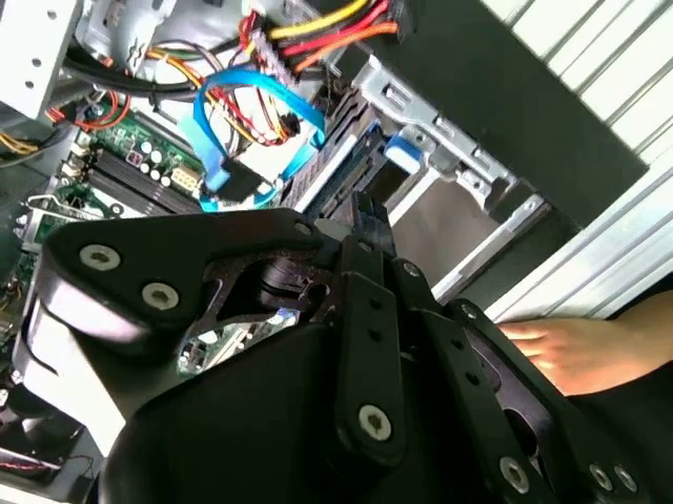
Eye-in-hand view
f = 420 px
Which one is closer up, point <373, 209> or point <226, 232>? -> Point <226, 232>
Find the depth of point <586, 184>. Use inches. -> 6.9 inches
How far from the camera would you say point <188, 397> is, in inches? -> 2.5 inches
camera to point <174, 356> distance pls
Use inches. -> 2.9 inches
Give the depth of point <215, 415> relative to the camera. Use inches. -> 2.4 inches
